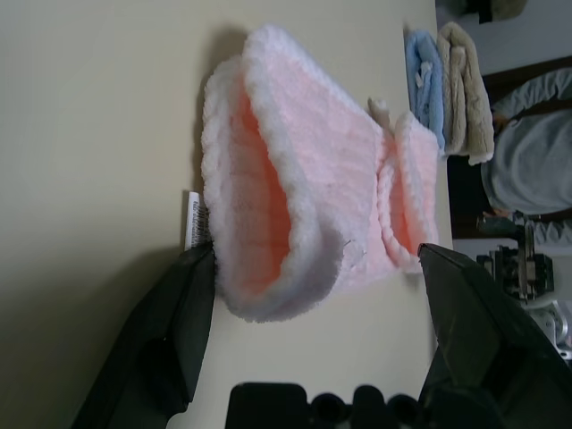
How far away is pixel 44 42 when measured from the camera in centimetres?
8.6

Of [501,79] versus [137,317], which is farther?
[501,79]

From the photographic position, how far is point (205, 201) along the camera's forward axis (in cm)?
12.4

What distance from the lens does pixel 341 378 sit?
24.3cm

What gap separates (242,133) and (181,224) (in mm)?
39

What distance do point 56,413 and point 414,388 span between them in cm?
42.6

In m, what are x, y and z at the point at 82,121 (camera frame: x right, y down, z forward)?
(-0.055, -0.027, 0.094)

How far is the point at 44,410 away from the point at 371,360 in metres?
0.260

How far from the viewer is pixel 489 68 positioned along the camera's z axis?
6.388 ft

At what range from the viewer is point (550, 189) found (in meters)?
1.147

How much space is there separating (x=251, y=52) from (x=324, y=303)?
157mm

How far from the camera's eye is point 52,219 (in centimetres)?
8.7

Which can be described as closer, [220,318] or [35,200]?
[35,200]

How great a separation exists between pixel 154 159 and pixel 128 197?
0.052ft

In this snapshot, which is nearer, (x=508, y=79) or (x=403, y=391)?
(x=403, y=391)

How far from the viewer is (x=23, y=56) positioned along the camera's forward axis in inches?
3.24

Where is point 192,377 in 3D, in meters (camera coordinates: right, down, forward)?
(-0.024, 0.040, 0.090)

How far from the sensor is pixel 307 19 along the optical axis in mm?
212

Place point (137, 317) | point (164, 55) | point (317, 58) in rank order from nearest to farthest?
point (137, 317) < point (164, 55) < point (317, 58)

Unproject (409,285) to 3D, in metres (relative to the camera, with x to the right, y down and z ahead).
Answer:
(0.148, 0.078, 0.424)

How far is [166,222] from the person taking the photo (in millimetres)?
117

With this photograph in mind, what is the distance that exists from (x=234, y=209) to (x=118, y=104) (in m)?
0.048

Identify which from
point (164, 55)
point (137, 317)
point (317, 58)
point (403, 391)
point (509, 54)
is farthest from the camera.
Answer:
point (509, 54)
